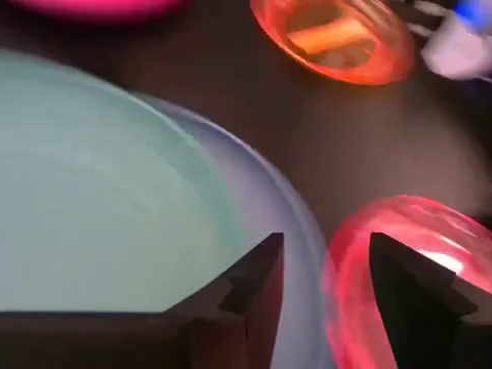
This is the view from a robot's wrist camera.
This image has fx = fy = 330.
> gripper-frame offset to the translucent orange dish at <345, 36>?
4.1 cm right; 8.5 cm up; 27.6 cm forward
